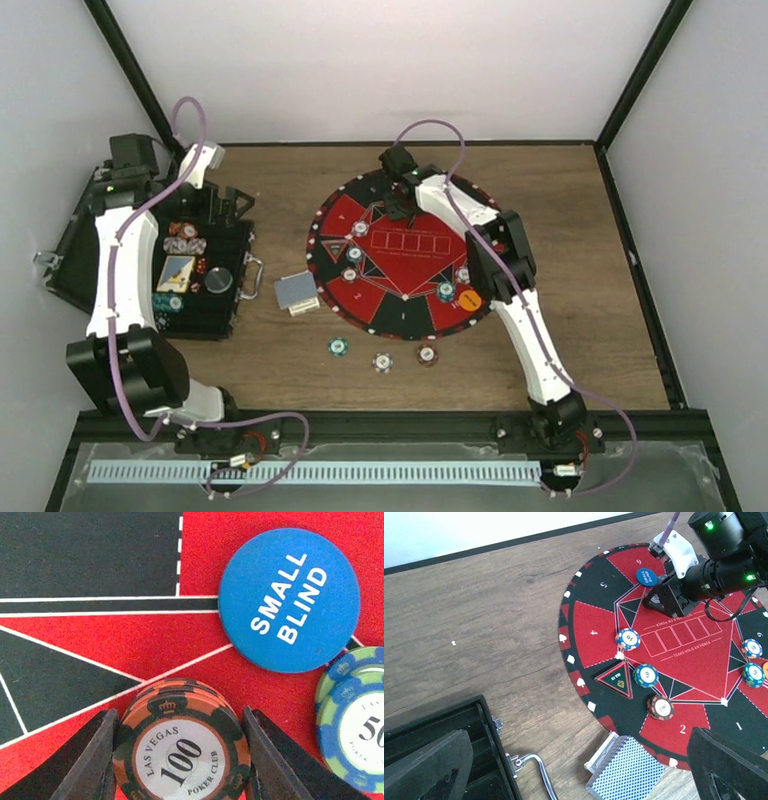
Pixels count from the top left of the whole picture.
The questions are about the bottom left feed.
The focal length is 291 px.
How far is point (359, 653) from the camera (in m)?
0.098
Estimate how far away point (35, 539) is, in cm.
9.6
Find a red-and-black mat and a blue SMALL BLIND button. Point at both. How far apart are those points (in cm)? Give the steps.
Red-and-black mat: pixel (72, 541), depth ≈ 9.7 cm
Blue SMALL BLIND button: pixel (289, 599), depth ≈ 9.7 cm
Gap across the image ≈ 7.5 cm
Depth gap = 9.7 - 9.7 = 0.0 cm
Distance = √(gap across the image² + depth gap²) = √(7.5² + 0.0²) = 7.5 cm
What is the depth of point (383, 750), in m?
0.094
